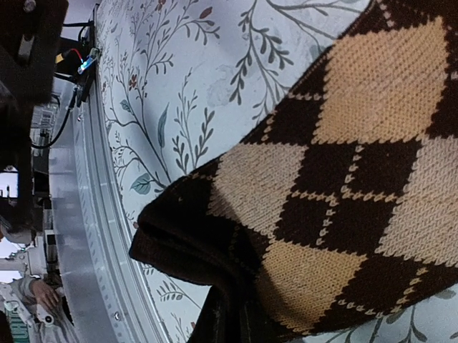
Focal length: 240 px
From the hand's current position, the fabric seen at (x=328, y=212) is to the right.
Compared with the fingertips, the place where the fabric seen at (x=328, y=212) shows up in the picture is higher.
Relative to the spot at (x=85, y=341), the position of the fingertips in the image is higher.
